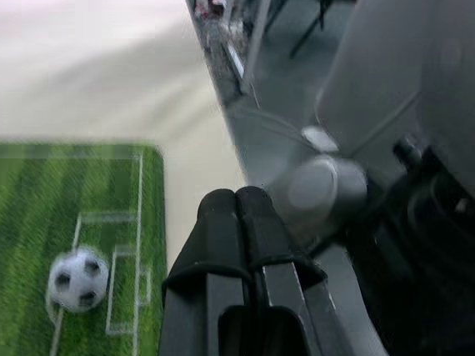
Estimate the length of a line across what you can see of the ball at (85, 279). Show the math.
Real span ≈ 2.3 cm
Endpoints: (49, 274), (106, 283)
Span in the image = √((106 − 49)² + (283 − 274)²) = 58 px
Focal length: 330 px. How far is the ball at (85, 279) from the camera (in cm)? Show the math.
Distance = focal length × real span / span in the image = 330 × 2.3 / 58 = 13.1 cm
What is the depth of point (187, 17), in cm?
38.1
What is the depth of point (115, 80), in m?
0.270
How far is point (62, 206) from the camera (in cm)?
17.0
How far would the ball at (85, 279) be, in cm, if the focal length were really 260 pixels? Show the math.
Distance = focal length × real span / span in the image = 260 × 2.3 / 58 = 10.3 cm
